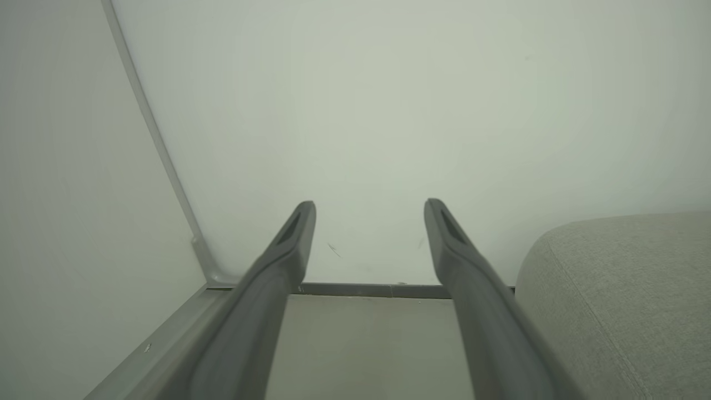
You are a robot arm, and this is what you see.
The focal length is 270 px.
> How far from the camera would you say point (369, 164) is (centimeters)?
About 71.0 centimeters
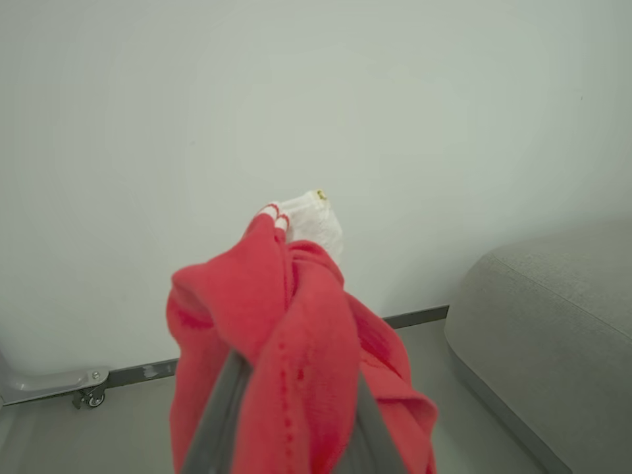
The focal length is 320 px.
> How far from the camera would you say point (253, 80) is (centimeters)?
About 56.6 centimeters
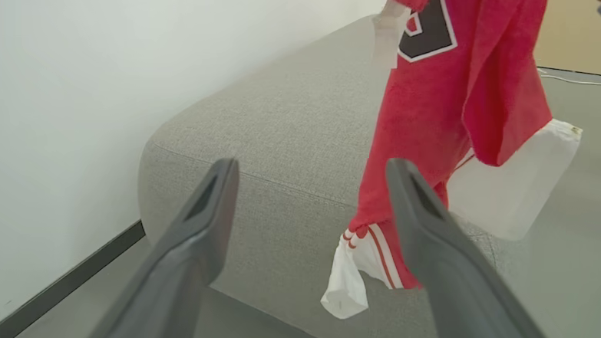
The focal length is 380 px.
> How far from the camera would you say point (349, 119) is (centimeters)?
About 54.9 centimeters
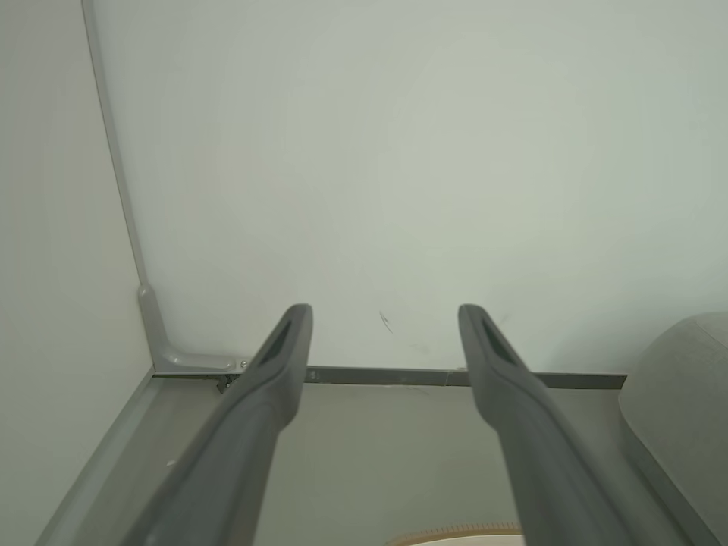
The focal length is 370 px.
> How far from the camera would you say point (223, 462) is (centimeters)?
About 6.4 centimeters
